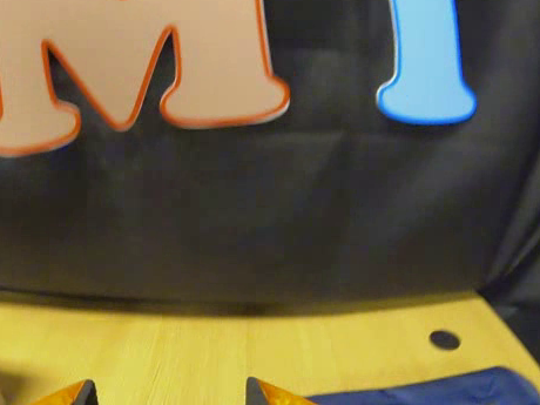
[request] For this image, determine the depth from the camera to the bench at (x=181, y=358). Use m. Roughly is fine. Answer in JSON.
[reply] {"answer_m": 0.45}
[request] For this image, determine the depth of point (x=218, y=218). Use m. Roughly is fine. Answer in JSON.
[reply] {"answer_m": 0.47}
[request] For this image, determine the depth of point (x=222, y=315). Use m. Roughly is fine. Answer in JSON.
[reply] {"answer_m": 0.56}
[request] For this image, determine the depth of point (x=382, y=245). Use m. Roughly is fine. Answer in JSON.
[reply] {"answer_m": 0.53}
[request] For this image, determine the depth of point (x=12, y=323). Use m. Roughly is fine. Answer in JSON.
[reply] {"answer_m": 0.47}
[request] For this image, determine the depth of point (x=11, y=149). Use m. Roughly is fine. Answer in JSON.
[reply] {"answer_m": 0.36}
